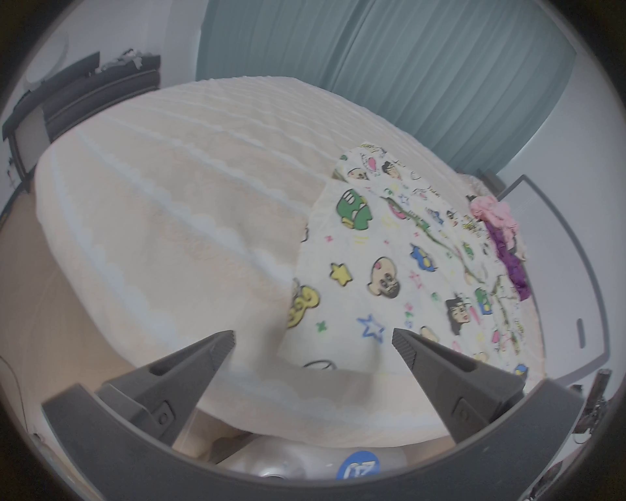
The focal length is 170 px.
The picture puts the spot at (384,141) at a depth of 494 millimeters.
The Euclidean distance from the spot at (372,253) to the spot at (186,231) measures 169 millimeters.
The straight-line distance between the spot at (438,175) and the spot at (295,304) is 768 millimeters.
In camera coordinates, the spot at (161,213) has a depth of 113 millimeters.
